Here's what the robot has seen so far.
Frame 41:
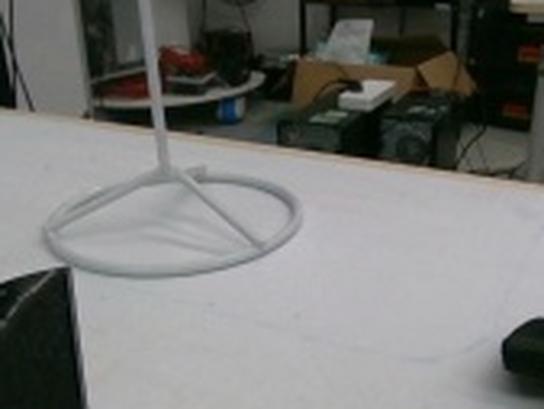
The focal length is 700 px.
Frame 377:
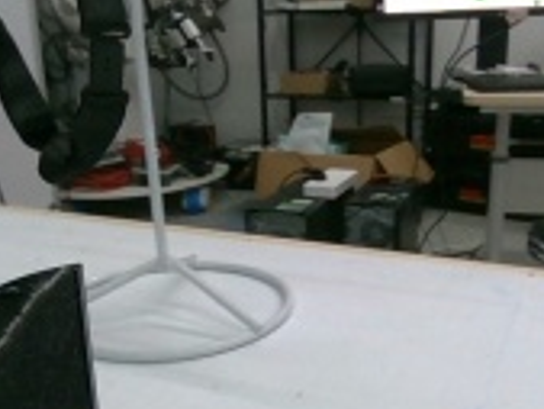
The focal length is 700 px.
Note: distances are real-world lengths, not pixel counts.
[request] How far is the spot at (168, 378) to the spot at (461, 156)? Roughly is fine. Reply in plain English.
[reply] I'd say 289 centimeters.
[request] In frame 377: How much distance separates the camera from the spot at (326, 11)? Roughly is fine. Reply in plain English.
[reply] That's 338 centimeters.
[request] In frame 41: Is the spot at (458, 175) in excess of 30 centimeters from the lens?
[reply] Yes
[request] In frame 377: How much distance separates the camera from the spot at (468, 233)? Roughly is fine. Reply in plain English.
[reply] Roughly 272 centimeters.
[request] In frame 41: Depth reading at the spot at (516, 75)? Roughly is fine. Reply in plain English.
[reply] Close to 293 centimeters.
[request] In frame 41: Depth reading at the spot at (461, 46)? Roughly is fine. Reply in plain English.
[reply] Roughly 314 centimeters from the viewpoint.
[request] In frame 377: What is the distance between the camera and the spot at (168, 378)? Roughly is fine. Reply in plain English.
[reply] Close to 32 centimeters.
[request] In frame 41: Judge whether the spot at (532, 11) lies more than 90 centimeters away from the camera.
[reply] Yes
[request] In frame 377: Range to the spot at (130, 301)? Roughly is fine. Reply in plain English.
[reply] 41 centimeters.
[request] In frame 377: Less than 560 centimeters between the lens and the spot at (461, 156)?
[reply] Yes
